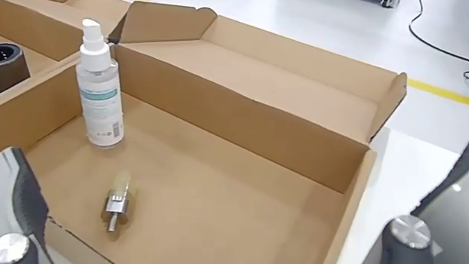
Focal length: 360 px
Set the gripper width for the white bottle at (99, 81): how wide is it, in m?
0.039

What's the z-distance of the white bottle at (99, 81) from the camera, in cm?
36.4

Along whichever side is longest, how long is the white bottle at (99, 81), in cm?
13.8

